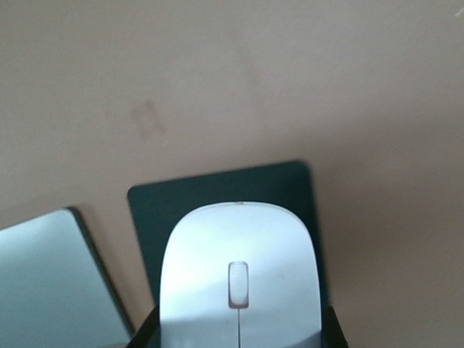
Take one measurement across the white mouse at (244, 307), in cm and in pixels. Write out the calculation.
Physical size: about 5.6 cm
Edges: (160, 307), (319, 307)
Size in the image = 319 - 160 = 159 px
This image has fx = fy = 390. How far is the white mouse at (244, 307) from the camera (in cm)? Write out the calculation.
Depth = focal length * physical size / size in the image = 390 * 5.6 / 159 = 13.7 cm
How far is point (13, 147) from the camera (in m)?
0.334
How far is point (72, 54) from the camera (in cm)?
31.4
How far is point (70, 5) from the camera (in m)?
0.306
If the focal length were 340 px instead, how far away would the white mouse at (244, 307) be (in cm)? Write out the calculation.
Depth = focal length * physical size / size in the image = 340 * 5.6 / 159 = 12.0 cm
